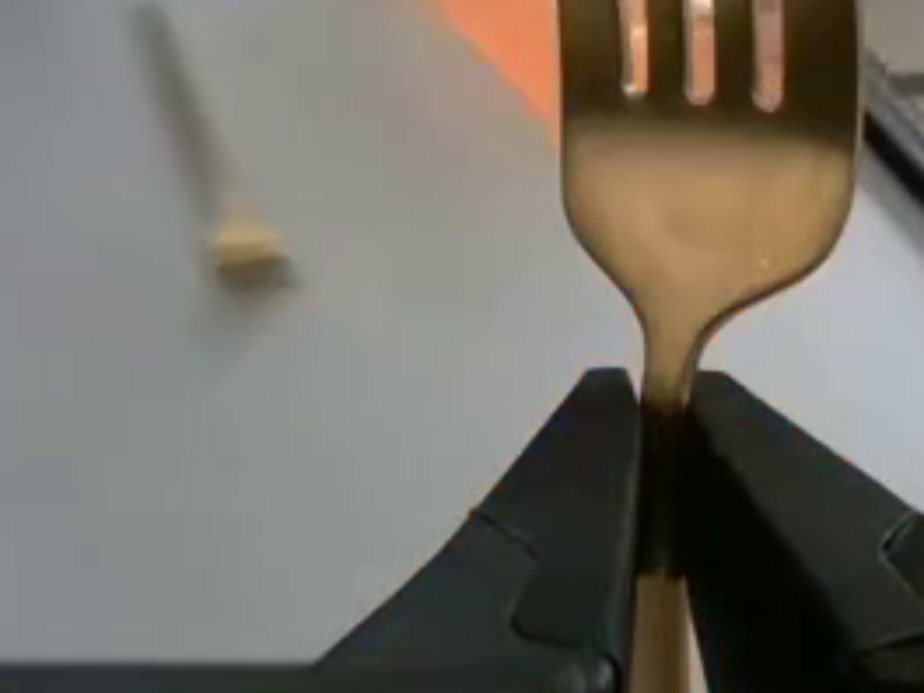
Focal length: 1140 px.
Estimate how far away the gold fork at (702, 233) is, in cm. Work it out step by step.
Real size ~ 2.2 cm
Edge pixels: (587, 245), (845, 219)
Size in pixels = sqrt((845 - 587)**2 + (245 - 219)**2) = 259 px
Distance = focal length * real size / size in pixels = 1140 * 2.2 / 259 = 9.7 cm
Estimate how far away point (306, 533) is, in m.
0.322
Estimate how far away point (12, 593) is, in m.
0.293
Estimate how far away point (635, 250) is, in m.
0.096
